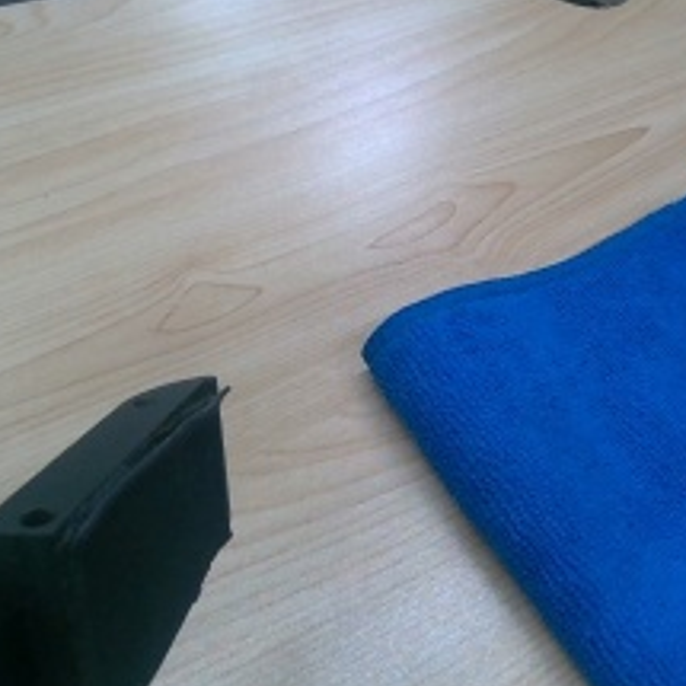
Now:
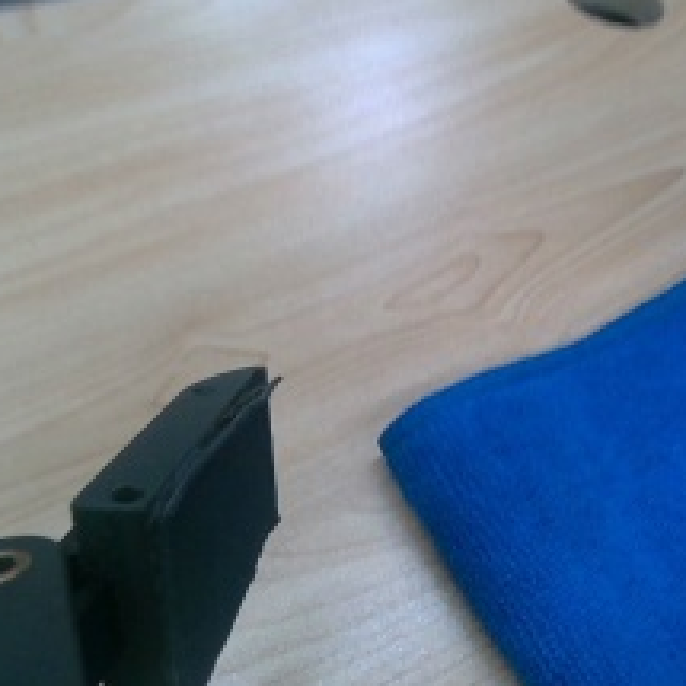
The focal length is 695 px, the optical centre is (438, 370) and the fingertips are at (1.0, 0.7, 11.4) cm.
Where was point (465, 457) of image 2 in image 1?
[439, 356]
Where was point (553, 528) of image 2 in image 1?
[519, 414]
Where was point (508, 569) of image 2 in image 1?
[479, 448]
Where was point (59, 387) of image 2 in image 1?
[72, 317]
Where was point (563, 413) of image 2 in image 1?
[530, 325]
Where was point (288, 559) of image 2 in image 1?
[283, 456]
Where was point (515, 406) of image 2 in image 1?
[485, 316]
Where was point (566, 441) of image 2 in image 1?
[533, 348]
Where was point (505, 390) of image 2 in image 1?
[476, 303]
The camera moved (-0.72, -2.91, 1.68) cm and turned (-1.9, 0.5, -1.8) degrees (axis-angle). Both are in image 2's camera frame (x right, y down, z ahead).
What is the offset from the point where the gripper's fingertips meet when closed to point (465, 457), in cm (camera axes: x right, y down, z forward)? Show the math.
Same point in image 1: (439, 356)
Lens distortion: small
With the camera's turn undone = (439, 356) rotated by (1.9, -0.5, 1.8) degrees = (434, 333)
Disparity in y = 333 - 457 = -124 px
Pixels from centre = 333 - 370 = -37 px
Depth = (focal length * move down - pixels from centre * move ahead) / disparity = (695 * (-2.91) - (-37) * 1.68) / (-124) = (-2022.45 - (-62.16)) / (-124) = -1960.29 / (-124) = 15.8 cm
Right of the camera = (x - centre x) * depth / focal length = (465 - 438) * 15.8 / 695 = 0.6 cm
Down from the camera = (y - centre y) * depth / focal length = (457 - 370) * 15.8 / 695 = 2.0 cm
From the fingertips = (right, down, depth) - fingertips = (0.6, 2.0, 15.8) - (1.0, 0.7, 11.4) = (-0.4, 1.3, 4.4) cm
Is that point where the fingertips would close? no
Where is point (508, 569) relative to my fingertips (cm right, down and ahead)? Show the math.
Same point in image 1: (479, 448)
Lens distortion: small
With the camera's turn undone = (479, 448) rotated by (1.9, -0.5, 1.8) degrees = (471, 426)
Disparity in y = 426 - 569 = -143 px
Pixels from centre = 426 - 370 = 56 px
Depth = (focal length * move down - pixels from centre * move ahead) / disparity = (695 * (-2.91) - 56 * 1.68) / (-143) = (-2022.45 - 94.08) / (-143) = -2116.53 / (-143) = 14.8 cm
Right of the camera = (x - centre x) * depth / focal length = (508 - 438) * 14.8 / 695 = 1.5 cm
Down from the camera = (y - centre y) * depth / focal length = (569 - 370) * 14.8 / 695 = 4.2 cm
From the fingertips = (right, down, depth) - fingertips = (1.5, 4.2, 14.8) - (1.0, 0.7, 11.4) = (0.5, 3.5, 3.4) cm
Is that point where the fingertips would close? no
